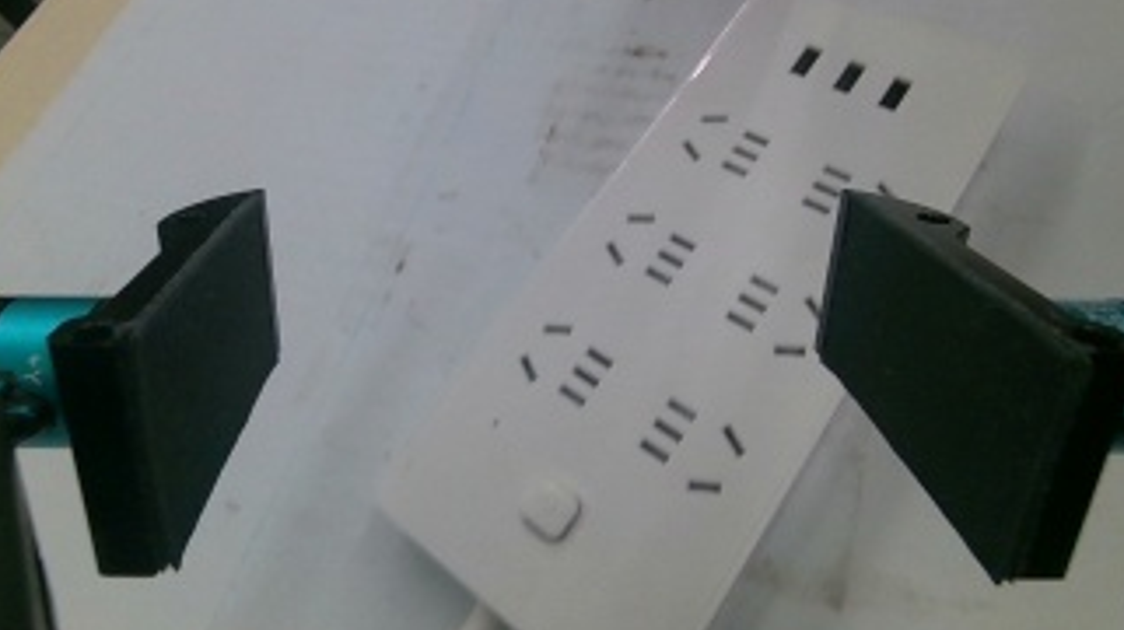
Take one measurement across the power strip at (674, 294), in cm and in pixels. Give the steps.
Actual size ≈ 8.3 cm
Opposite edges: (569, 231), (840, 393)
Apparent size = √((840 - 569)² + (393 - 231)²) = 316 px
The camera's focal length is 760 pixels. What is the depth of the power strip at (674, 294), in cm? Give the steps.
Depth = focal length × actual size / apparent size = 760 × 8.3 / 316 = 20.0 cm
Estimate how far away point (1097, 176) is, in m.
0.229
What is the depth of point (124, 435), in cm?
7.1
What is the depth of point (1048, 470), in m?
0.066
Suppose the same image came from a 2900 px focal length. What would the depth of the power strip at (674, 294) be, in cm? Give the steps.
Depth = focal length × actual size / apparent size = 2900 × 8.3 / 316 = 76.2 cm
